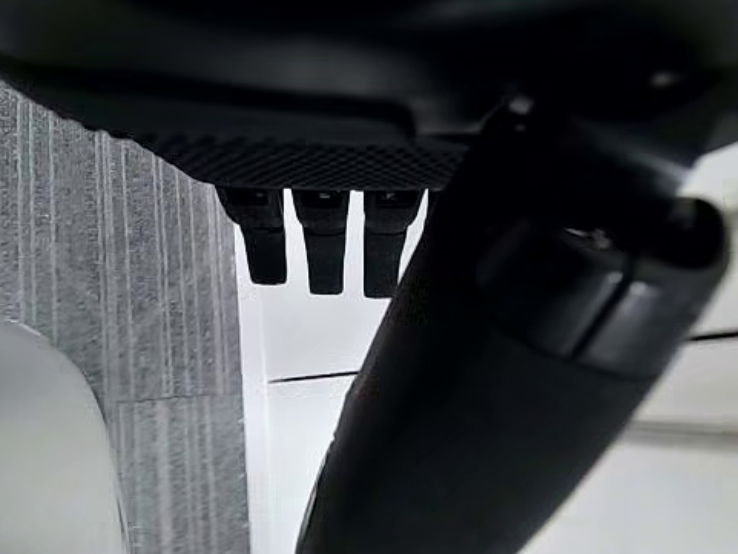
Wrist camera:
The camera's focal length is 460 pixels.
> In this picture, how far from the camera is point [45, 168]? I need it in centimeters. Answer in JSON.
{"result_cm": 55.1}
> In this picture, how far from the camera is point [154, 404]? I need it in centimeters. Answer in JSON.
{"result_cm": 55.6}
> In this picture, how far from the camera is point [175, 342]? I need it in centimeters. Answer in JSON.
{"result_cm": 58.5}
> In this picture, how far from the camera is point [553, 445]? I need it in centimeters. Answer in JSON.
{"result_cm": 4.8}
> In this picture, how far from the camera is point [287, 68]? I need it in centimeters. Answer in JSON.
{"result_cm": 4.6}
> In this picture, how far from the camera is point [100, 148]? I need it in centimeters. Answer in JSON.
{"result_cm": 58.5}
